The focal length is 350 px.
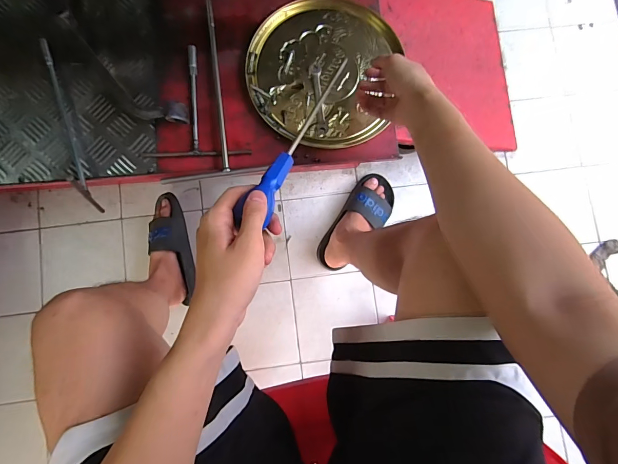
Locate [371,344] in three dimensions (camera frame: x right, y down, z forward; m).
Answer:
(0.072, 0.131, 0.424)

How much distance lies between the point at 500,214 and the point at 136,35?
61.3cm

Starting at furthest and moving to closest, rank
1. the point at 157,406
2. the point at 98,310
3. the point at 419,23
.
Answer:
the point at 419,23, the point at 98,310, the point at 157,406

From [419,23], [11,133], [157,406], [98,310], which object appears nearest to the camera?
[157,406]

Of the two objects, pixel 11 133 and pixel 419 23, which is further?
pixel 419 23

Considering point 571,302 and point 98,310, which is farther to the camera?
point 98,310

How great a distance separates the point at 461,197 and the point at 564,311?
12.1 centimetres

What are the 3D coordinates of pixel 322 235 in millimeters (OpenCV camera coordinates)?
(32, 8, 888)

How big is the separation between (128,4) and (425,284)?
0.65 metres

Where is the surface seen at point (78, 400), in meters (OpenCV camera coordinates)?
(-0.200, 0.145, 0.299)

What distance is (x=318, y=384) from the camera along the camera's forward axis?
486 mm

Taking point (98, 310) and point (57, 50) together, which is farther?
point (57, 50)

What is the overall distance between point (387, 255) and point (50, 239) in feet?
2.69

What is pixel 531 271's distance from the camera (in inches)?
10.95

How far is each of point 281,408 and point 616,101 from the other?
117.2 centimetres

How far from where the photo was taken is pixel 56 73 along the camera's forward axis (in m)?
0.54

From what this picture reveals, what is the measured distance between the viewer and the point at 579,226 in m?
0.97

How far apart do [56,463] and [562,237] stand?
1.516ft

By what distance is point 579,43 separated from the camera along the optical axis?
992 mm

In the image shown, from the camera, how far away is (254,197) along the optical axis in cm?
30.8

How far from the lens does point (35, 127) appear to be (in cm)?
53.7

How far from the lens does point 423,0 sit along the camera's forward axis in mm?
858

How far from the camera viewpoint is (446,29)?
877mm
